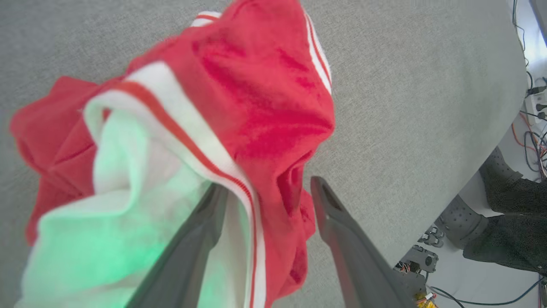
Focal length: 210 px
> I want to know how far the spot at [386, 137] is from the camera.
about 8.0 in
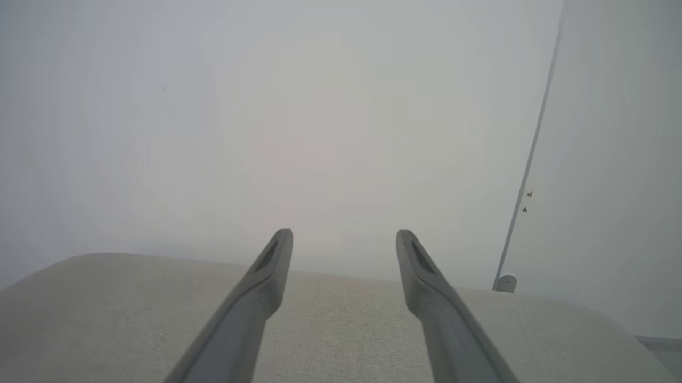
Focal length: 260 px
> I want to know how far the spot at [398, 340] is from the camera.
about 13.5 in
